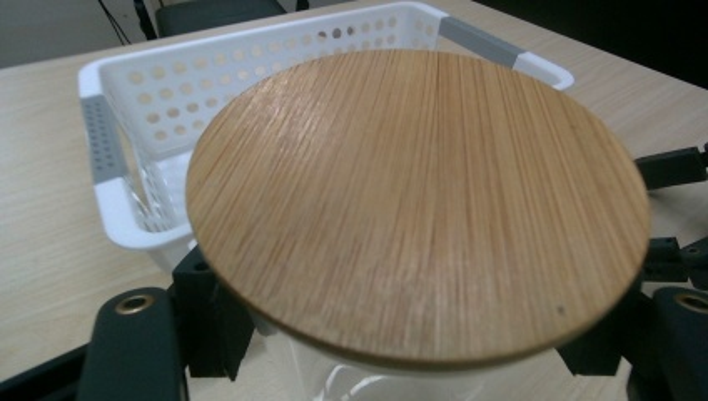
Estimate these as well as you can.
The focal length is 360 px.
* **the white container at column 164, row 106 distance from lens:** 25.8 centimetres.
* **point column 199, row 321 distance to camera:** 7.9 centimetres.
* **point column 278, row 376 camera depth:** 16.8 centimetres.
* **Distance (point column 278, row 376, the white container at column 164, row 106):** 20.2 centimetres.
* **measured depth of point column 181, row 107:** 26.6 centimetres.
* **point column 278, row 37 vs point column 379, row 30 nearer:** Point column 278, row 37.
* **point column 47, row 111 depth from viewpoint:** 32.1 centimetres.
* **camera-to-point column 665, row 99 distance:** 35.7 centimetres.
